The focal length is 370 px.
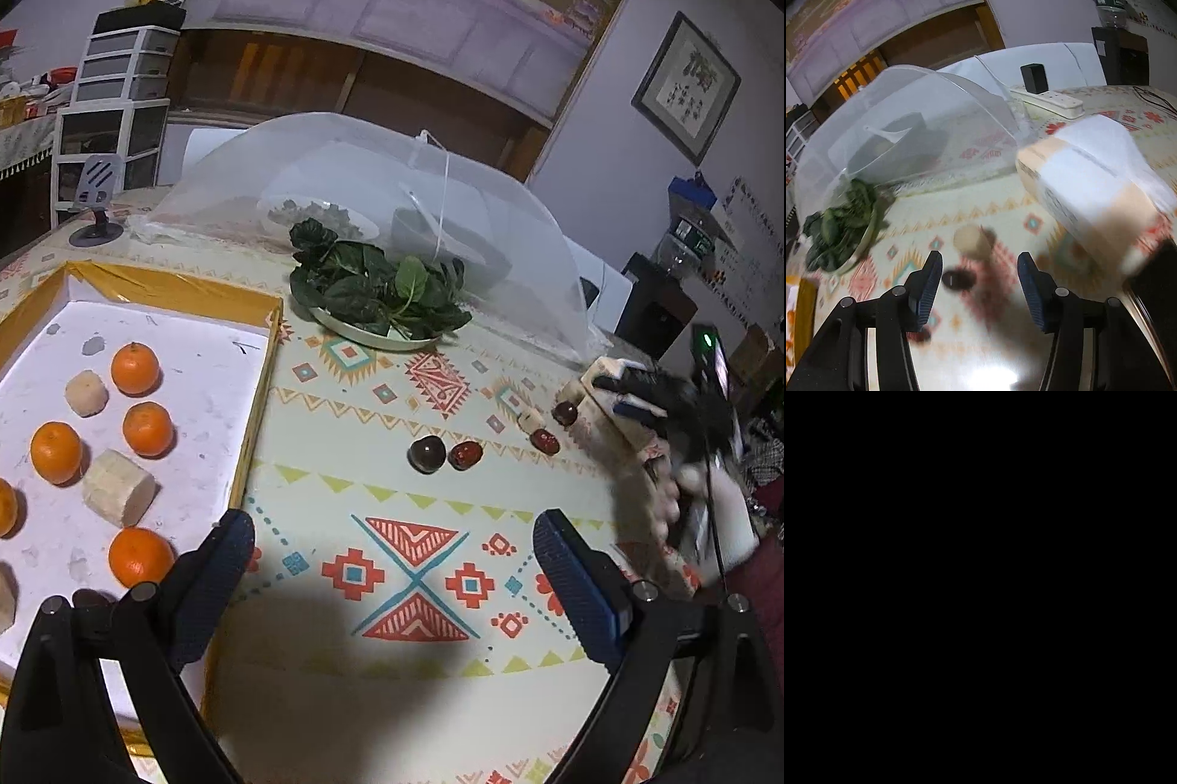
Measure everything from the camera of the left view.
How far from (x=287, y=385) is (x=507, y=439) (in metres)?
0.206

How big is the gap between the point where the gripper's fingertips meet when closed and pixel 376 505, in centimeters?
11.4

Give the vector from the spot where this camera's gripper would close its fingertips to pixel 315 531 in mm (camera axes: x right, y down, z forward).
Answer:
(-47, 43, 79)

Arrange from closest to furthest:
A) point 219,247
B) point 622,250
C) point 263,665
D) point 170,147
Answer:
point 263,665, point 219,247, point 170,147, point 622,250

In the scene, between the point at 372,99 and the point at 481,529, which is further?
the point at 372,99

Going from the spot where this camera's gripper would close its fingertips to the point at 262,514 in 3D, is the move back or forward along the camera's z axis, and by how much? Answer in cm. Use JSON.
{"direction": "forward", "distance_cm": 7.4}

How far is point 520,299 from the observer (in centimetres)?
48.3

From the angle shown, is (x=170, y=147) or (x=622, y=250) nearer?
(x=170, y=147)

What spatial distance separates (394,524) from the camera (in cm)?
23.2

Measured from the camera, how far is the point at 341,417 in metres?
0.283

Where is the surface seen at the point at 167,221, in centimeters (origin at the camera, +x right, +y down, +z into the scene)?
(-29.2, -22.7, 38.2)

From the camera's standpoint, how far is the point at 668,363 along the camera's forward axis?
6.082 feet

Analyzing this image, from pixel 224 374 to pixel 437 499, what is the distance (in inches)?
7.36

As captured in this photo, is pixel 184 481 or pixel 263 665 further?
pixel 184 481

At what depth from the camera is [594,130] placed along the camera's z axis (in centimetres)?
105.2

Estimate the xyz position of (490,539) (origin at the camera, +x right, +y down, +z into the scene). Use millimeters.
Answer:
(72, 107, 248)

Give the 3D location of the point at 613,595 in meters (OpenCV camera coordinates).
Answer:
(0.051, 0.046, 0.064)

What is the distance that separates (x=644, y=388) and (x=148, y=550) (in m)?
0.385

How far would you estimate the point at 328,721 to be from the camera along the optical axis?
0.127 metres

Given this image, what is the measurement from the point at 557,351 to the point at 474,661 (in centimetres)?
43.7

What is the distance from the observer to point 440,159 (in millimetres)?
458

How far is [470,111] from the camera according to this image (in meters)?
1.136

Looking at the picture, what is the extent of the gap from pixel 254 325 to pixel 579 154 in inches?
59.37

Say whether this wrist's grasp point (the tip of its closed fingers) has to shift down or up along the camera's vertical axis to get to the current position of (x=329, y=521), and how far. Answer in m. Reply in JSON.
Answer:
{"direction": "down", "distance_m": 0.038}

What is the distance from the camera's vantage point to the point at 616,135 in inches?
41.14

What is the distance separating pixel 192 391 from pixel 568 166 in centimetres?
156.6

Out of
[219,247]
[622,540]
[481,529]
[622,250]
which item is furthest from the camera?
[622,250]
